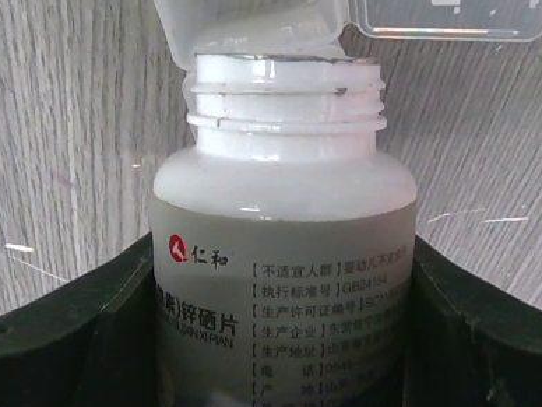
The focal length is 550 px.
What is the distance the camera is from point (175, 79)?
0.147 meters

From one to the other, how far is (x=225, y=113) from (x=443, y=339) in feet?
0.160

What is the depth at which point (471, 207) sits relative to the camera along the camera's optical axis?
19.3 cm

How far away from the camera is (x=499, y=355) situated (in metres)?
0.060

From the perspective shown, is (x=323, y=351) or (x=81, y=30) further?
(x=81, y=30)

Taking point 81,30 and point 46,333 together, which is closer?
point 46,333

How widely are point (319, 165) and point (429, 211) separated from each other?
0.376ft

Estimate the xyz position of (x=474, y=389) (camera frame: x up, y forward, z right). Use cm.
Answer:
(-2.3, 6.9, 2.5)

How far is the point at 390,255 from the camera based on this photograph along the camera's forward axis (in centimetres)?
9.4

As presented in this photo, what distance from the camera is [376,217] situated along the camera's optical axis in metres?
0.089

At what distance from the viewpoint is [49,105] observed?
15.0cm

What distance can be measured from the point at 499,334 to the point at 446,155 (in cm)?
11.6

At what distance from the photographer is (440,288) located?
0.302 ft

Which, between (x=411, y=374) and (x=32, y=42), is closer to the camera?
(x=411, y=374)

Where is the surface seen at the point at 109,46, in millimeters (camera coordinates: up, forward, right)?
(40, 139, -41)

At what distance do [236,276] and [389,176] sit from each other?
0.101 feet

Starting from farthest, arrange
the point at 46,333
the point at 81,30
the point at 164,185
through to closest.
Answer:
the point at 81,30
the point at 164,185
the point at 46,333

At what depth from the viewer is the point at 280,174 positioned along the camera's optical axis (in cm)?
8.8

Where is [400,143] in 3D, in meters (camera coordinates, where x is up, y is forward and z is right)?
(0.019, 0.170, 0.041)

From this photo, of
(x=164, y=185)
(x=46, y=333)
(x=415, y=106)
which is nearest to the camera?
(x=46, y=333)

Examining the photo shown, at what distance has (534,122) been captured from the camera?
168 mm

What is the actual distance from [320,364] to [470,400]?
0.089 feet

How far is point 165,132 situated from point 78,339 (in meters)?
0.092
